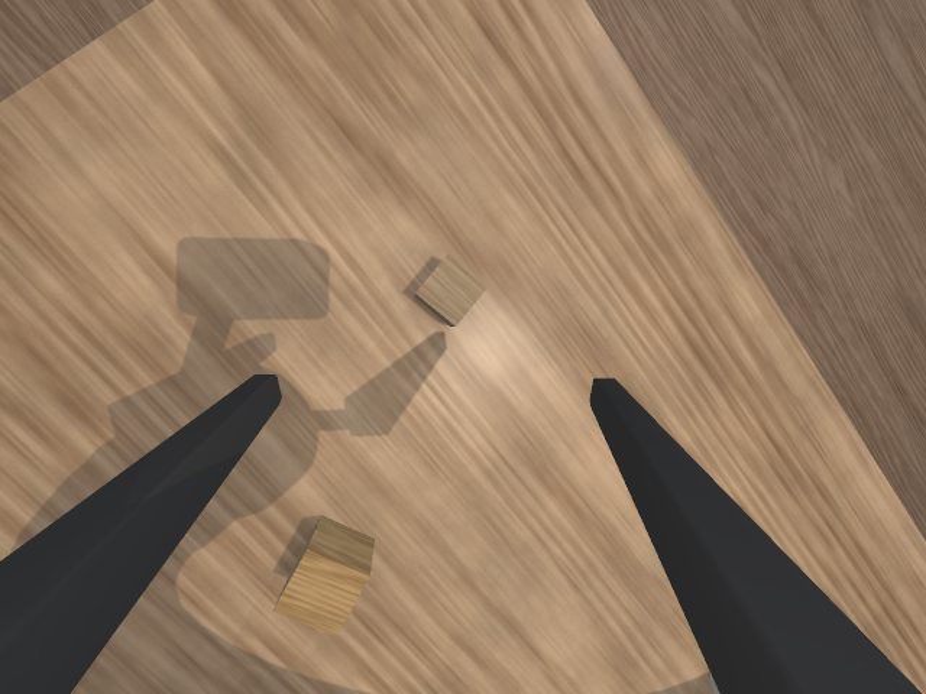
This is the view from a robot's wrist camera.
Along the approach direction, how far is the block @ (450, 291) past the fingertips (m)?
Around 0.110m
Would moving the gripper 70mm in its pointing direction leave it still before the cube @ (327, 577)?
No
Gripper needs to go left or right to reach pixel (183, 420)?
Left
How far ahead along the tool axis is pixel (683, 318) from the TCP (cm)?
Around 15.7cm
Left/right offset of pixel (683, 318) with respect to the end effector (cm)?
Right 16.1cm
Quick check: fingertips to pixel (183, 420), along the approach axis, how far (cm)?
Around 8.4cm
